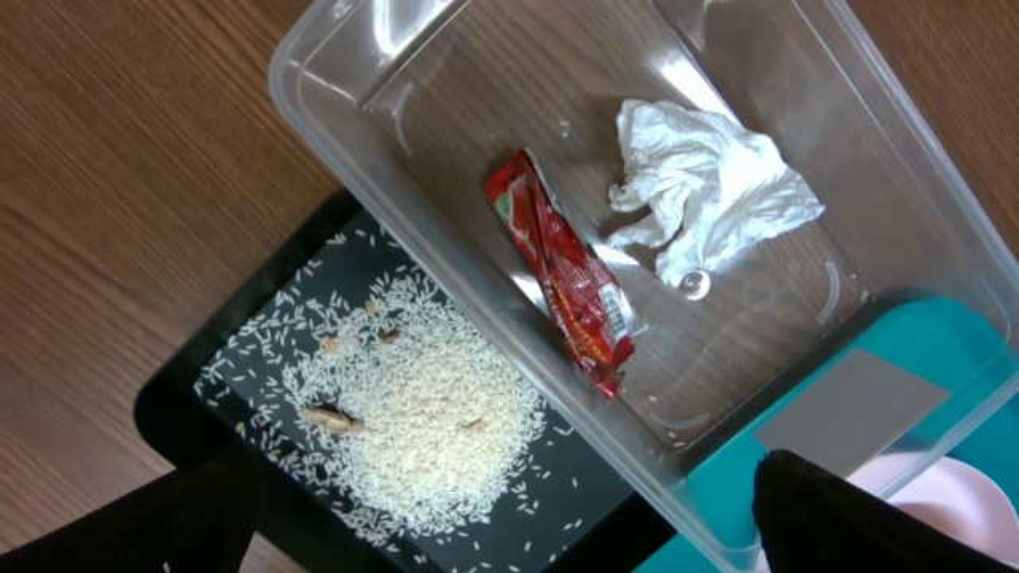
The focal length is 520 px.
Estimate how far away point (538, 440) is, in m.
0.329
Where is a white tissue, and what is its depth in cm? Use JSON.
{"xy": [717, 183], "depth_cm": 24.6}
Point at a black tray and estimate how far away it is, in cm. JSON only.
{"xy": [188, 428], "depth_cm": 29.6}
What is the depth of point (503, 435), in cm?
32.6
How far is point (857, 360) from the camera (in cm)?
30.0
